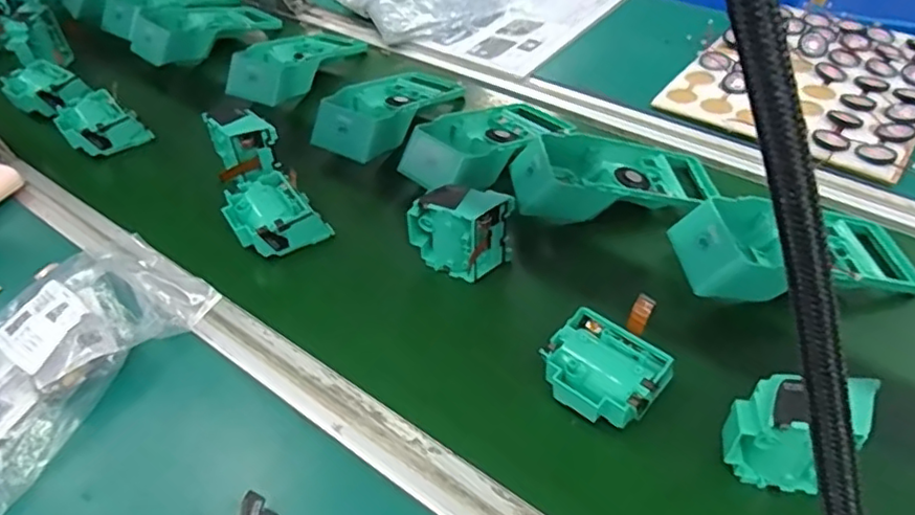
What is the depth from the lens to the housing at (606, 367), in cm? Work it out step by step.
Opposite edges: (549, 339), (653, 402)
Real size parallel to the image plane ≈ 8.6 cm
Size in pixels = √((653 - 549)² + (402 - 339)²) = 122 px
Focal length ≈ 630 px
Depth = focal length · real size / size in pixels = 630 · 8.6 / 122 = 44.4 cm
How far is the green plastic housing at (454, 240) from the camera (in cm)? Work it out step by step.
Opposite edges: (407, 232), (507, 232)
Real size parallel to the image plane ≈ 8.5 cm
Size in pixels = 507 - 407 = 100 px
Depth = focal length · real size / size in pixels = 630 · 8.5 / 100 = 53.5 cm
